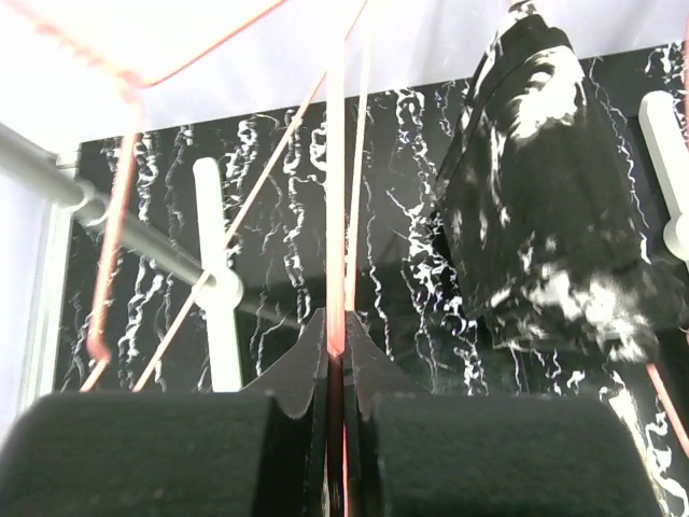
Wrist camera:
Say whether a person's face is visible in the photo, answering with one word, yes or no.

No

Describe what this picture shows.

A gripper's dark jaws point toward a black surface with white marbled veins, with a piece of mottled fabric, pale bars and pinkish cords in view.

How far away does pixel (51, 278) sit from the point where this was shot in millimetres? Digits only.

587

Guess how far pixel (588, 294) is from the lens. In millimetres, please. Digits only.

253

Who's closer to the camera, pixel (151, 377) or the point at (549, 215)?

point at (549, 215)

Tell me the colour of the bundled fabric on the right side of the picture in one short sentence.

It is black with white patches.

